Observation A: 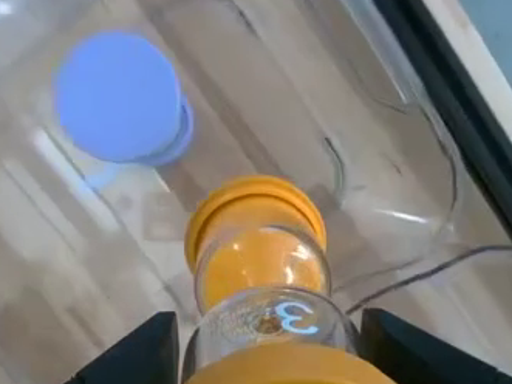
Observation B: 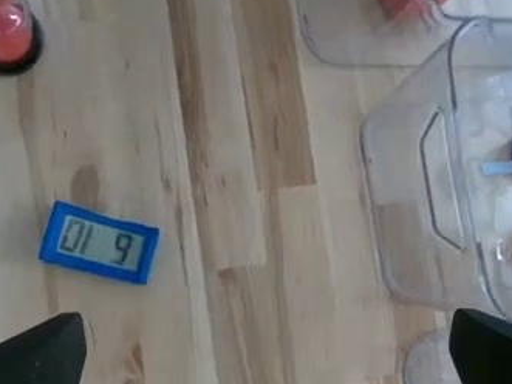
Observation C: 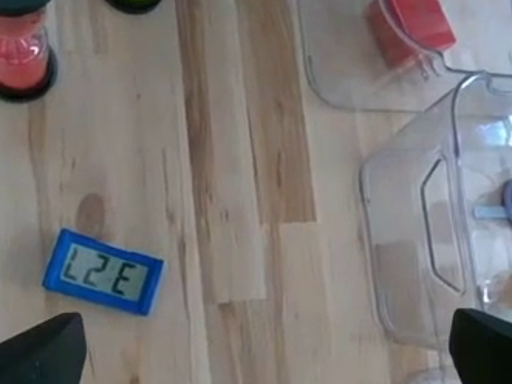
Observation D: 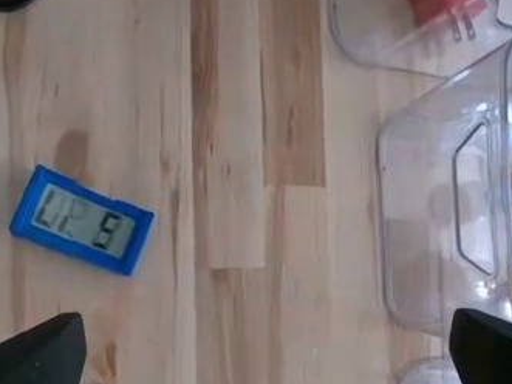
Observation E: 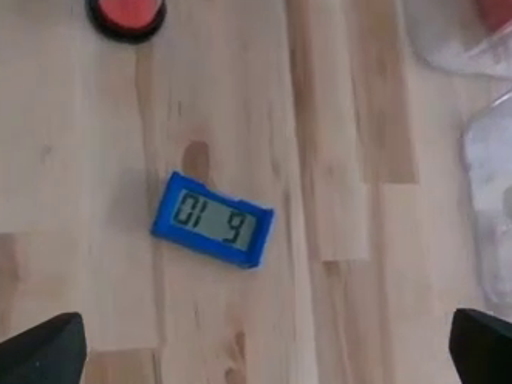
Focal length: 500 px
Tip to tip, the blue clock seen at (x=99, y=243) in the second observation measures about 6 centimeters.
